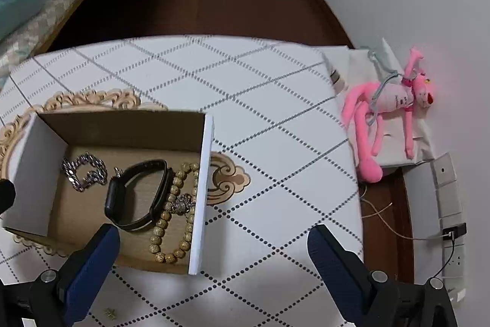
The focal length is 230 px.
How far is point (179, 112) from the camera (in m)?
0.180
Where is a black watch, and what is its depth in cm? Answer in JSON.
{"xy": [116, 191], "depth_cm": 19.4}
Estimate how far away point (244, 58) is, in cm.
29.5
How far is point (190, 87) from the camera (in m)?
0.274
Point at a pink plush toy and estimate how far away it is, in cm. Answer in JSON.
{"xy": [396, 96], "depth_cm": 49.3}
